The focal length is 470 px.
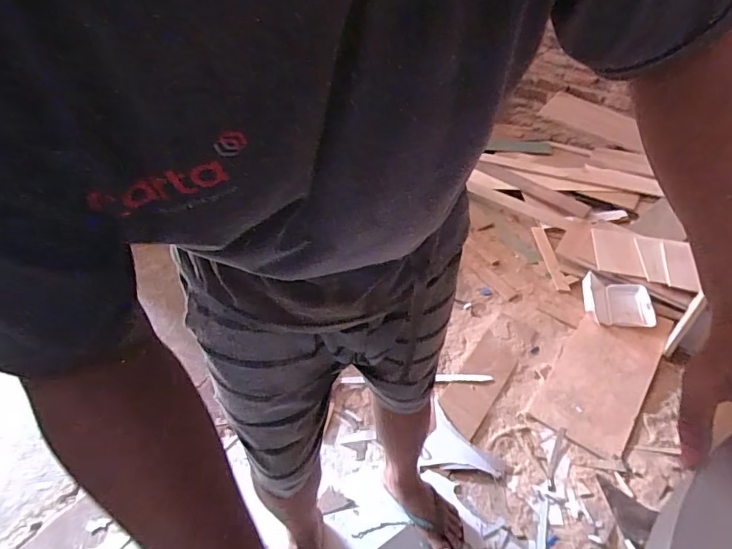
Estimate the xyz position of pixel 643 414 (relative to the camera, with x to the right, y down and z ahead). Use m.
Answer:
(0.775, 0.391, 1.243)

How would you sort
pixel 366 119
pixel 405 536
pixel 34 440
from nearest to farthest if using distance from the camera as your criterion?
pixel 366 119 → pixel 405 536 → pixel 34 440

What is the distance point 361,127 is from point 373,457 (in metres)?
1.024

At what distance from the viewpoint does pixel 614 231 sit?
5.639 feet

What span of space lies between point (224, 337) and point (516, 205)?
1640 mm

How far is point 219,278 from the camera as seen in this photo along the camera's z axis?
52.5 centimetres

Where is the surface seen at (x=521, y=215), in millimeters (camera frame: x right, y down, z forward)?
(658, -248, 1907)

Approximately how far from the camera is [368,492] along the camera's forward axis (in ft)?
3.658

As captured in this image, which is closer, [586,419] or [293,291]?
[293,291]

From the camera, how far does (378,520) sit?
1065mm

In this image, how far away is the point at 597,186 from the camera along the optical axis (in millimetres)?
1942

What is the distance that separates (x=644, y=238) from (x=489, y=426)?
982 mm

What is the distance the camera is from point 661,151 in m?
0.381

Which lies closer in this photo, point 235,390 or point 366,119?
point 366,119

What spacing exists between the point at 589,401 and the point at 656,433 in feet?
0.590

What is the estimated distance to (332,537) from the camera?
3.338 ft

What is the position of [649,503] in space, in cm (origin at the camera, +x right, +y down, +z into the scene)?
(67.5, 54.5, 105.9)

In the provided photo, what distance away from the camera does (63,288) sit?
40.3cm

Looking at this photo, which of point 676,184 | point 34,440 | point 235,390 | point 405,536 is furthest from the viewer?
point 34,440

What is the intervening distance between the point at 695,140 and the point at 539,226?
5.127 ft

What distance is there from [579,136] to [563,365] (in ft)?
3.997

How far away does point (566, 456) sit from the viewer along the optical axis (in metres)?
1.177

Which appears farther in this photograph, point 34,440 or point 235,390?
point 34,440
